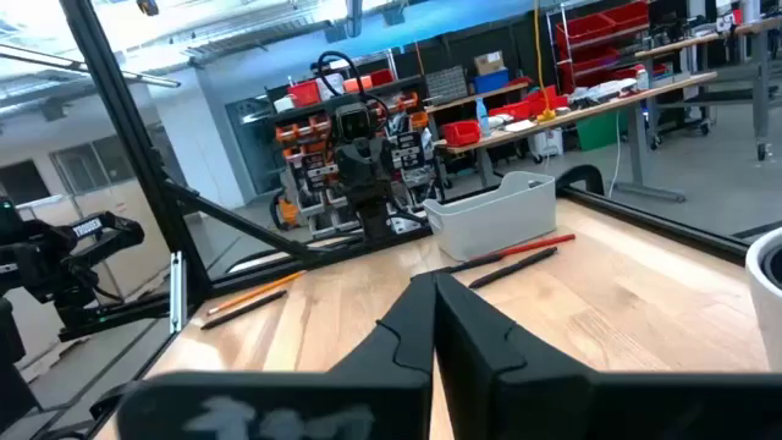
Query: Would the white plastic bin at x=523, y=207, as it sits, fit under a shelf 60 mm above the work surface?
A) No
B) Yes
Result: A) No
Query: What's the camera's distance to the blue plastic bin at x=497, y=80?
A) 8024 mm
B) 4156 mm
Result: B) 4156 mm
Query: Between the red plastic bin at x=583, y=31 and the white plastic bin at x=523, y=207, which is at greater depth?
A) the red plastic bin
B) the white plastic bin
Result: A) the red plastic bin
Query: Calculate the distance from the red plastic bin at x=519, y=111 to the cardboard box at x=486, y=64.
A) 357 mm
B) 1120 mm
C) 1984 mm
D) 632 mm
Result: C) 1984 mm
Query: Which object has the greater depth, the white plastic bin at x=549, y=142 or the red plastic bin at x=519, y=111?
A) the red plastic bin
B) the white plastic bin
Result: B) the white plastic bin
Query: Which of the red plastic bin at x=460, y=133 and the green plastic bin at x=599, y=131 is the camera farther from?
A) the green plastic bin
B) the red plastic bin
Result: A) the green plastic bin
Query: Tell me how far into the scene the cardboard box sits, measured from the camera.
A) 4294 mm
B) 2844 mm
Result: A) 4294 mm
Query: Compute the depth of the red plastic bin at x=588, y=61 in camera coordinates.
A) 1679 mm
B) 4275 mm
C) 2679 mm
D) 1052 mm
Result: B) 4275 mm
